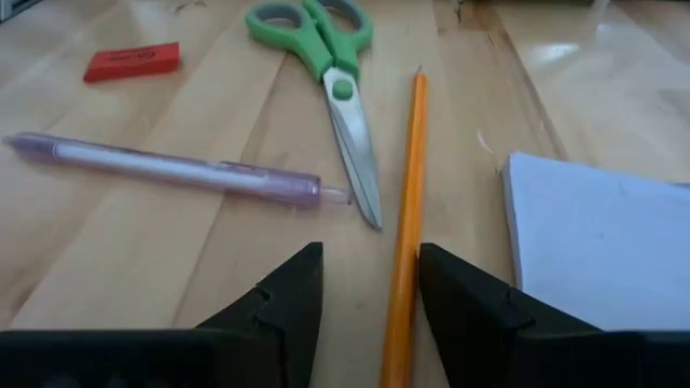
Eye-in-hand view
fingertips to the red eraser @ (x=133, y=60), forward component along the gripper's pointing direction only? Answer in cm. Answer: About 11.0 cm
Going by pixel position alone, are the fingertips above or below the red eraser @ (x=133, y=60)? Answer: Below
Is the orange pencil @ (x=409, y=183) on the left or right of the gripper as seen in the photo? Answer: Right
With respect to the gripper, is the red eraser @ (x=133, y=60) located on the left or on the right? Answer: Left
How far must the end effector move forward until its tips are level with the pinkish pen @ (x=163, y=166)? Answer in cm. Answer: About 3.7 cm
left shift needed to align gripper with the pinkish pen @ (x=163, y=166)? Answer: Yes
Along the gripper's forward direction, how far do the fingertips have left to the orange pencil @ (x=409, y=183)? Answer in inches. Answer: About 1.2 in
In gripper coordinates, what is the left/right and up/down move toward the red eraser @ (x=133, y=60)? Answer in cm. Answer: Left: 12.7 cm, up: 5.9 cm
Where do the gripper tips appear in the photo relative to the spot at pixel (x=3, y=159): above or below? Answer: Below
